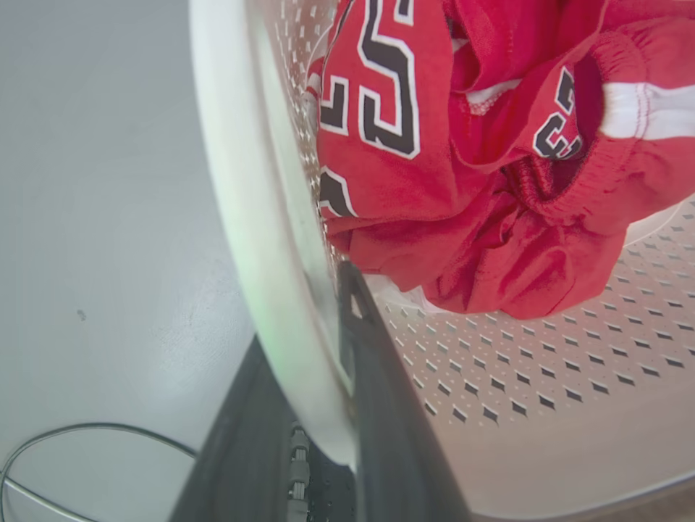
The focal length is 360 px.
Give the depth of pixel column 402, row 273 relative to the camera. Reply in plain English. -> Pixel column 402, row 273 has a depth from the camera of 213 mm.
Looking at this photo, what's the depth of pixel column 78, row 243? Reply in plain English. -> From the lens, pixel column 78, row 243 is about 385 mm away.
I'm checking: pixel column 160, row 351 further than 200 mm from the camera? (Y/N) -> Y.
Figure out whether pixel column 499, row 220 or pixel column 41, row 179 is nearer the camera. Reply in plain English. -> Between pixel column 41, row 179 and pixel column 499, row 220, the one closer to the camera is pixel column 499, row 220.
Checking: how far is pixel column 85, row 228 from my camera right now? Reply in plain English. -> The range from the camera to pixel column 85, row 228 is 382 mm.
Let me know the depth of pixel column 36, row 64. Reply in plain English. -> Pixel column 36, row 64 sits 348 mm from the camera.
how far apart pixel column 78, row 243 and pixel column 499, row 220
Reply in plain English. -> Measured in 3D, the distance from pixel column 78, row 243 to pixel column 499, row 220 is 433 mm.
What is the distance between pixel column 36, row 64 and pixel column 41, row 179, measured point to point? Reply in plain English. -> Straight-line distance, pixel column 36, row 64 to pixel column 41, row 179: 125 mm.
